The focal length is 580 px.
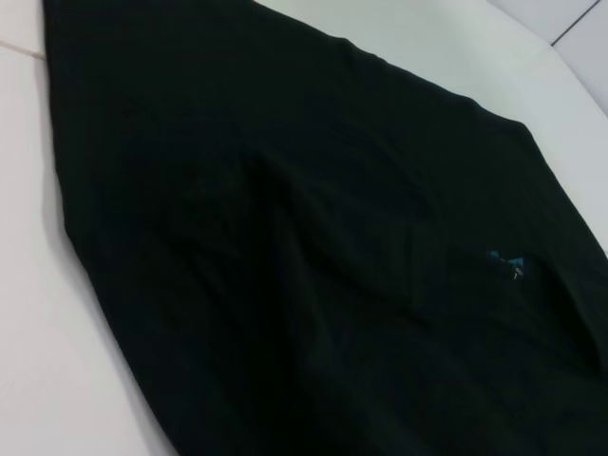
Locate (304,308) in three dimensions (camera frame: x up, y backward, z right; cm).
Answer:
(-3.5, -25.8, 0.3)

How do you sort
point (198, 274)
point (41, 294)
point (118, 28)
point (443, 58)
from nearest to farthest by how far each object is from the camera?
point (41, 294), point (198, 274), point (118, 28), point (443, 58)

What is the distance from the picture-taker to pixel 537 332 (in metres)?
0.38

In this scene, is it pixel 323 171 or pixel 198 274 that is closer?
pixel 198 274

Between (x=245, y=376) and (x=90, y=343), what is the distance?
0.06 m

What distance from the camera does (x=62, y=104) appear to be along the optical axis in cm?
26.6

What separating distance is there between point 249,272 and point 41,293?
9.0 centimetres

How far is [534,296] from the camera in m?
0.41

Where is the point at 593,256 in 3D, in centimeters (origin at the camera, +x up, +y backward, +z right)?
(-2.3, -51.5, 26.0)

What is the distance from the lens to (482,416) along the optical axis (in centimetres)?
29.2

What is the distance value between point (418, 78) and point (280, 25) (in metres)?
0.17

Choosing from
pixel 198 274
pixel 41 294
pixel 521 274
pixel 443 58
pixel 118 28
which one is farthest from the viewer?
pixel 443 58

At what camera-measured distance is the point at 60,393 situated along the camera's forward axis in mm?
188

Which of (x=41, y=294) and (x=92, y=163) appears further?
(x=92, y=163)

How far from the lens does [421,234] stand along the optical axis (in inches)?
14.49

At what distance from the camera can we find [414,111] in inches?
19.71

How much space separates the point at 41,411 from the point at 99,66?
181mm

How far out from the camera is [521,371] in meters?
0.34

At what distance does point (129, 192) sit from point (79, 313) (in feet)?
0.21

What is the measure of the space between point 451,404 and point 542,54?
848mm

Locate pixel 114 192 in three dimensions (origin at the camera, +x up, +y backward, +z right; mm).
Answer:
(17, -249, -78)

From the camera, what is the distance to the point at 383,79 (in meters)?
0.50
